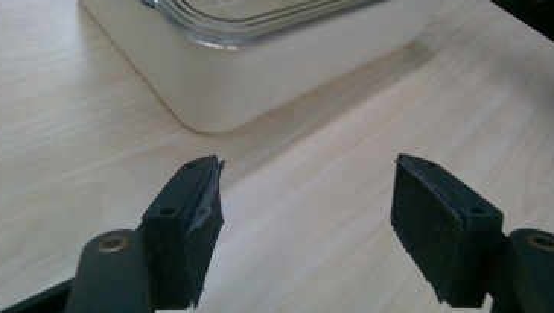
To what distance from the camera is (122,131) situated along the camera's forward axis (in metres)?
0.199

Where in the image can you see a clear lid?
(273,5)

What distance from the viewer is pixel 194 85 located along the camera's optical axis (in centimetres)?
17.6

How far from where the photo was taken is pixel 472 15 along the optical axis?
0.431 meters

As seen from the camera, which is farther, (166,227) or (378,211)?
(378,211)

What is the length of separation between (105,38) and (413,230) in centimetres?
24.5

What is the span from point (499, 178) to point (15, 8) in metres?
0.386

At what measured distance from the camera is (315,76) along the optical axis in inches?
9.46

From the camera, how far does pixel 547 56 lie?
0.413 m

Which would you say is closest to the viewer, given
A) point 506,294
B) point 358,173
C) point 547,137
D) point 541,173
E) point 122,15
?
point 506,294

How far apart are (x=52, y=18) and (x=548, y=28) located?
1.937 feet

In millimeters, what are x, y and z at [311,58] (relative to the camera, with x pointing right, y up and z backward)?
(22, 62, -210)

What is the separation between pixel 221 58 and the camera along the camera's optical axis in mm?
157

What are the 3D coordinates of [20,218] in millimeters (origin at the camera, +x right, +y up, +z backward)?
(-124, -30, -158)

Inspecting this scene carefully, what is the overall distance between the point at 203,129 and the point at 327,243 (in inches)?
4.04

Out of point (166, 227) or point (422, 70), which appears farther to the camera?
point (422, 70)

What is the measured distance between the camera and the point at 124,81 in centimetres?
22.1

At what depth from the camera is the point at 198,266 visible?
7.8 cm
